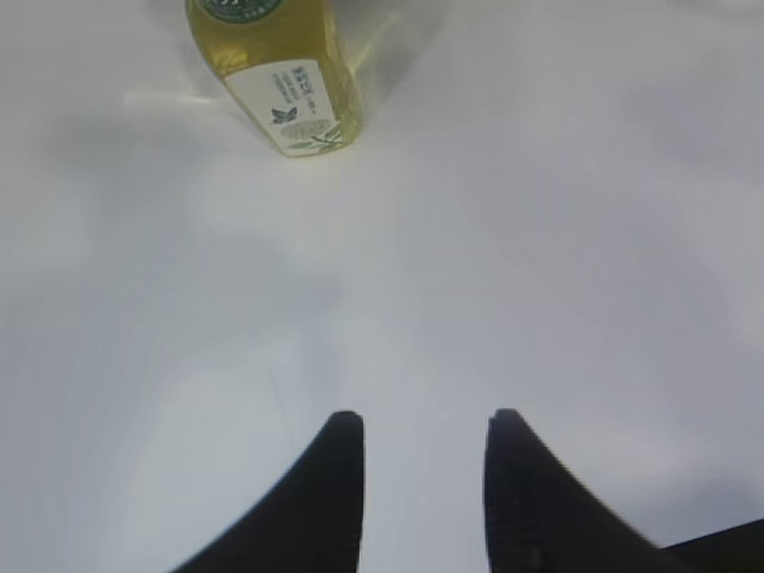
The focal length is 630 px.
How far is the yellow bottle @ 273,50 from the end of the gripper fingers (inches)? Just the number. Answer: 8.8
